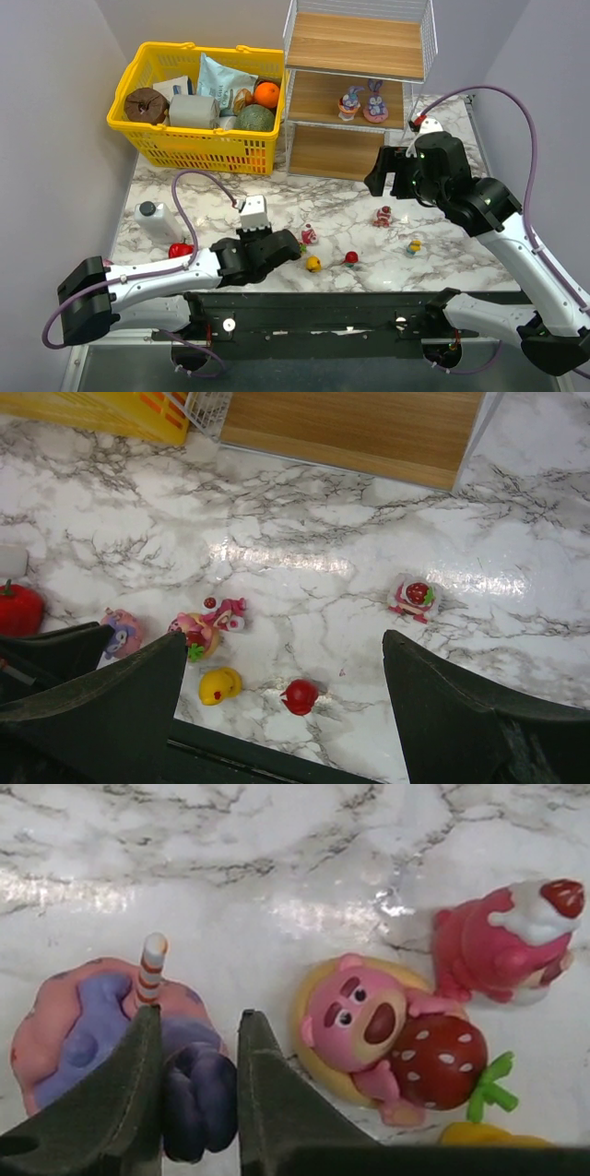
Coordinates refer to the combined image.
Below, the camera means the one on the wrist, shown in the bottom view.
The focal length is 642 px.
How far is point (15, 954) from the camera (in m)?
0.227
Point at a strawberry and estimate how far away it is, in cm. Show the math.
Pixel: (438, 1062)
Edges: (391, 1049), (499, 1077)
Size in the image = sqrt((499 - 391)^2 + (1077 - 1049)^2) = 112 px
Physical size: about 3.3 cm
Depth = focal length * physical size / size in the image = 642 * 3.3 / 112 = 18.9 cm
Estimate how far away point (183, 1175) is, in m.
0.232
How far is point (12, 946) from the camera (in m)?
0.227
